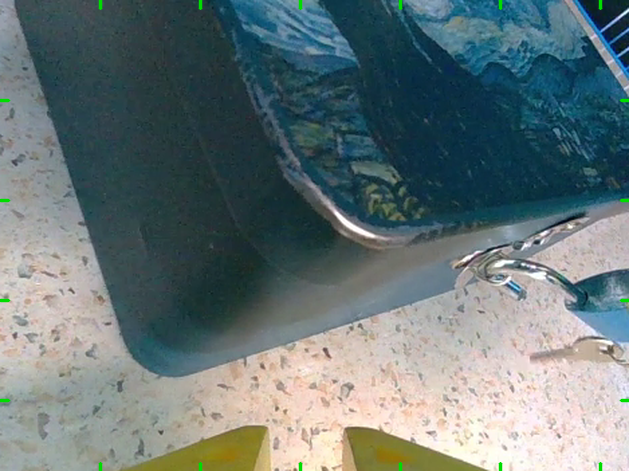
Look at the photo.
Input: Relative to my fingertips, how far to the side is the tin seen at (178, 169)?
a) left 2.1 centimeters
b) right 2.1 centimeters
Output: a) left 2.1 centimeters
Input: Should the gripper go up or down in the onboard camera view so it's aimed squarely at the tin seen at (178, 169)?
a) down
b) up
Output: b) up
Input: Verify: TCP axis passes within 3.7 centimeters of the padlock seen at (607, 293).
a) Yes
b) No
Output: b) No
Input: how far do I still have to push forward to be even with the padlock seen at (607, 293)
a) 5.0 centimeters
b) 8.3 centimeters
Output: a) 5.0 centimeters
